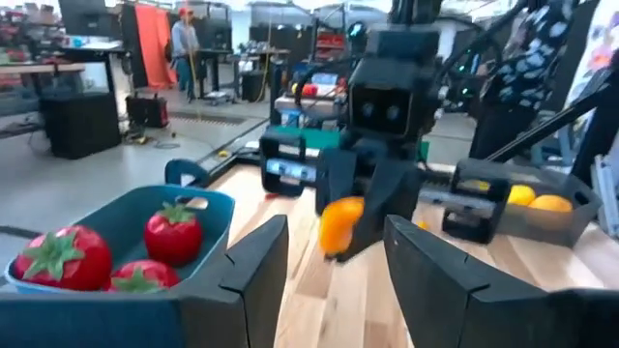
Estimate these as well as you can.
Question: To close the horizontal gap between the tomato located at x=63, y=261 and the gripper by moving only the gripper, should it be shifted right or left?
Answer: Left

Question: If the image were rotated by two quarter turns, would the blue basket located at x=119, y=220 sit on the left or right?
Answer: Right

